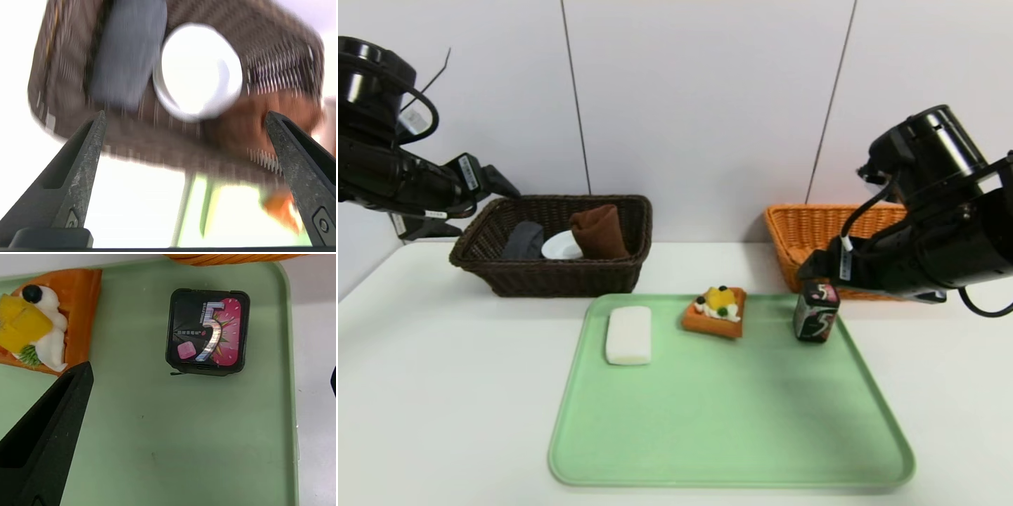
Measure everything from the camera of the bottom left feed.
Q1. what is distance of the tray near x=162, y=452 to the camera
No need to be exact. Reply in plain English.
A1. The tray near x=162, y=452 has a depth from the camera of 10 inches.

Q2. what is distance of the orange waffle near x=36, y=324 to the camera
No need to be exact. Reply in plain English.
A2. The orange waffle near x=36, y=324 has a depth from the camera of 8 inches.

Q3. what is distance of the dark box near x=208, y=332 to the camera
No need to be exact. Reply in plain English.
A3. The dark box near x=208, y=332 has a depth from the camera of 6 inches.

Q4. Does a 0.8 inches opening suffice to grasp the dark box near x=208, y=332 across its width? Return a boolean.
A4. False

Q5. The orange waffle near x=36, y=324 and the tray near x=162, y=452: distance? No need to be exact. Reply in plain English.
A5. The straight-line distance between the orange waffle near x=36, y=324 and the tray near x=162, y=452 is 5 inches.

